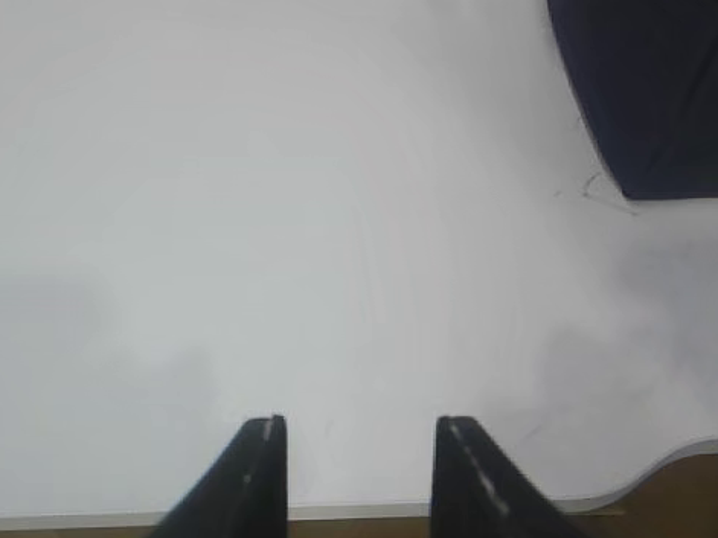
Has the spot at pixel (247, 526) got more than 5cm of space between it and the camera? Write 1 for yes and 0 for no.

1

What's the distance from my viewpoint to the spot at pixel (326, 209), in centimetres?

42cm.

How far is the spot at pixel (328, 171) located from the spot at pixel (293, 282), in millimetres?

80mm.

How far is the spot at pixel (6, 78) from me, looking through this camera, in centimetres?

48cm.

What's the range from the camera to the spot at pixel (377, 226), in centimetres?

41cm.

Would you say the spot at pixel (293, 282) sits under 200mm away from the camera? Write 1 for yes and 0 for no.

0

